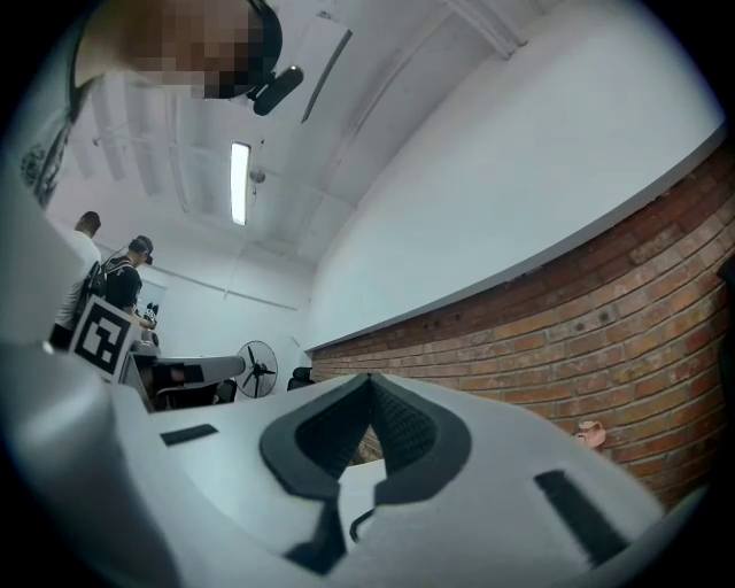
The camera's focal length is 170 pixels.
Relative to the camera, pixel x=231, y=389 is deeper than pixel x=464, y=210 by 21 inches.
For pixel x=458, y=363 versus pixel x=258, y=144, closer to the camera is pixel x=458, y=363.
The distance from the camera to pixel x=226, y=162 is 65 inches.
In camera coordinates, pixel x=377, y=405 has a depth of 4 inches.
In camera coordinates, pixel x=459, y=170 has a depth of 28 inches.
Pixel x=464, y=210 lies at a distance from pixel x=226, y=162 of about 117 inches.
